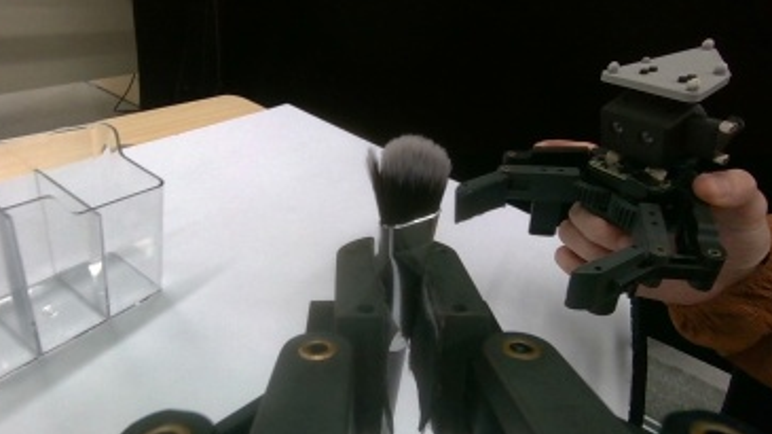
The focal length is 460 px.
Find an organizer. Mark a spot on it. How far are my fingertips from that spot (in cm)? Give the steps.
Where the fingertips would meet: at (388, 278), depth ≈ 11.4 cm
Organizer: at (32, 210), depth ≈ 20.6 cm
Forward = object depth - fingertip depth = 20.6 - 11.4 = 9.2 cm
Right of the fingertips ≈ -15.3 cm
Down from the fingertips ≈ -2.4 cm
Total distance = sqrt(forward^2 + right^2 + down^2) = sqrt(9.2^2 + (-15.3)^2 + (-2.4)^2) = 18.0 cm
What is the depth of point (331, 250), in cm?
40.1
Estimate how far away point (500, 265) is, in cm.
44.4
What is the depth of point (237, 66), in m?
1.399
